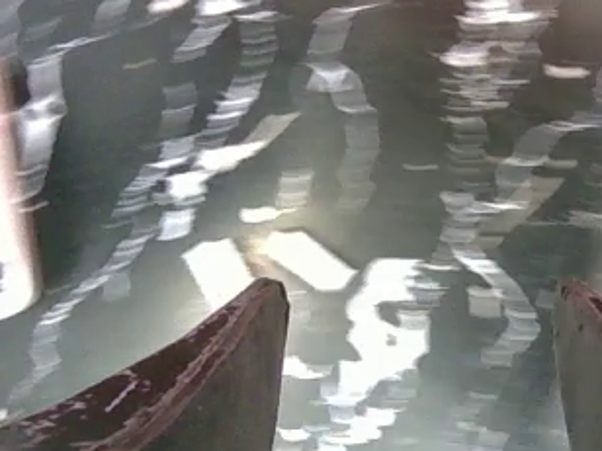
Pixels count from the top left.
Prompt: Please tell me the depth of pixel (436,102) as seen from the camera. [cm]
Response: 27.9 cm

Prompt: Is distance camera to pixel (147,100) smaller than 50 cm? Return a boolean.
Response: True

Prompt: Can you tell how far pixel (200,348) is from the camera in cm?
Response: 11.1 cm

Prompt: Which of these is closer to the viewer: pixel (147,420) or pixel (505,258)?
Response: Pixel (147,420)

